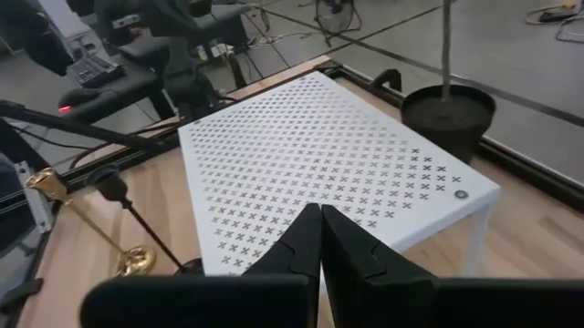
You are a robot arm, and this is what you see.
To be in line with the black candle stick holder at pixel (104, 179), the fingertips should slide 190mm left.
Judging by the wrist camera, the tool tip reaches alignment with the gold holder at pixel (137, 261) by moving down.
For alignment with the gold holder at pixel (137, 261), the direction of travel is left.
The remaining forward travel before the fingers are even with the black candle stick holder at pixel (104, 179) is 160mm.
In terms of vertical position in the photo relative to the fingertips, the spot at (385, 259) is further down.
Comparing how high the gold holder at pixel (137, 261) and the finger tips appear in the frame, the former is lower.
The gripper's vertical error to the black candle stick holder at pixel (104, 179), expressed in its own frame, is 54mm down.
